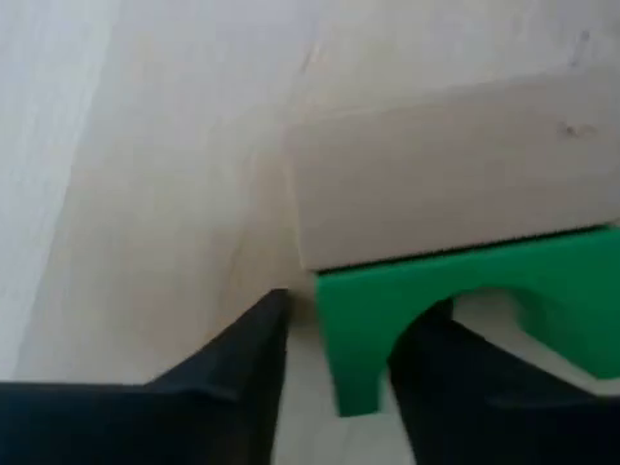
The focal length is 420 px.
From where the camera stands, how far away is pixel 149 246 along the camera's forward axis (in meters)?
0.104

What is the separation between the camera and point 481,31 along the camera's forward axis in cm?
10.2

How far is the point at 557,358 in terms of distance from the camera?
0.114m

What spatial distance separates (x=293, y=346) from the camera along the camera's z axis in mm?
110

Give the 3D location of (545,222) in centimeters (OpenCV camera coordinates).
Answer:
(3.9, -0.2, 7.3)

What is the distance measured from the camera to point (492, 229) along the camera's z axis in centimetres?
7.2

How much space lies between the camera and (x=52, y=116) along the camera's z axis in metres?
0.099

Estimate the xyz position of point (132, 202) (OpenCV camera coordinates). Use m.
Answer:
(-0.045, -0.008, 0.103)

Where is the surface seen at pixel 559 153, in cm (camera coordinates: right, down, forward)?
(4.1, -1.3, 7.1)

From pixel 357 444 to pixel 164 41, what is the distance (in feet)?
0.380

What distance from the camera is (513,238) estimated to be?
0.238ft

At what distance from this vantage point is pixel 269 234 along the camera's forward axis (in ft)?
0.347

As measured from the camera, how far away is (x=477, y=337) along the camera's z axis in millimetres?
78

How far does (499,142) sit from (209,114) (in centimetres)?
6.5

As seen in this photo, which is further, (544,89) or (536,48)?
(536,48)

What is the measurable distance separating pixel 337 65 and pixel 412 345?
0.066 meters

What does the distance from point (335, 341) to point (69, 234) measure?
0.074m

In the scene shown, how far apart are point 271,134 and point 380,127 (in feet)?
0.123

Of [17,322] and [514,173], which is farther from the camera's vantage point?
[17,322]

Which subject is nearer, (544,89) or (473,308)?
(544,89)

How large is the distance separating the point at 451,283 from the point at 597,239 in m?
0.025
